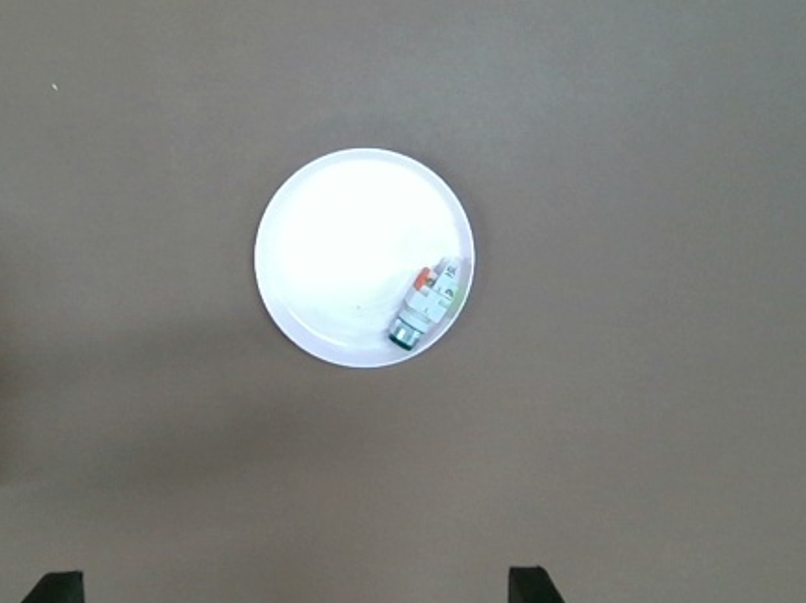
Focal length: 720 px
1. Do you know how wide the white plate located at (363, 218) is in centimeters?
18.2 cm
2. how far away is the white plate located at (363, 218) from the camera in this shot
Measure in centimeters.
61.2 cm
